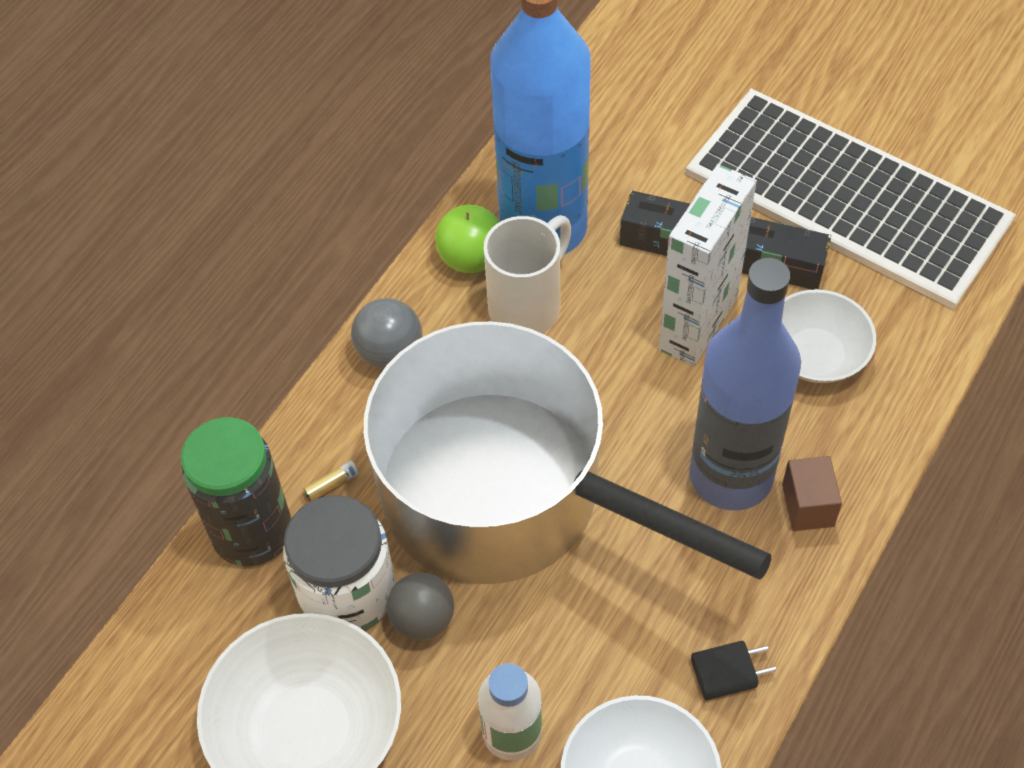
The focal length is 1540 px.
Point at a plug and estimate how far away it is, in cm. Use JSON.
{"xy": [727, 669], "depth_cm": 126.8}
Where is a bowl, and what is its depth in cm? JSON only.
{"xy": [300, 698], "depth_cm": 128.0}
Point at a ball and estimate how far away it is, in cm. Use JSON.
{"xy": [420, 606], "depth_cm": 126.7}
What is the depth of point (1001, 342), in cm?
245.5
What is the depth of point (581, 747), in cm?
123.5
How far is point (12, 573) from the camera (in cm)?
228.7
